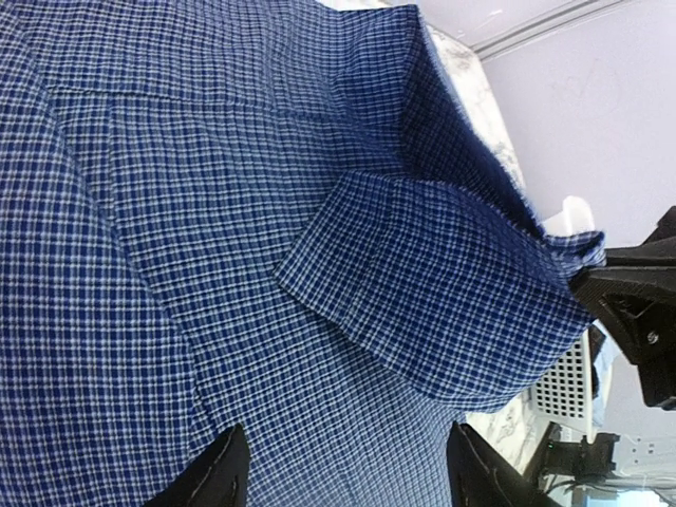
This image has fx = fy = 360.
Give the two-axis move, ignoring depth, that centers the gripper on the dark blue checked shirt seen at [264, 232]. Approximately 5 cm to the left and 1 cm up.
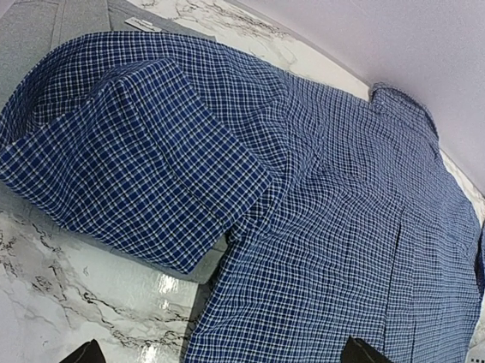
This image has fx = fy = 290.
Give the two-axis move, ignoring depth, that centers the gripper on the dark blue checked shirt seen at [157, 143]. Approximately 4 cm to the left and 5 cm up.
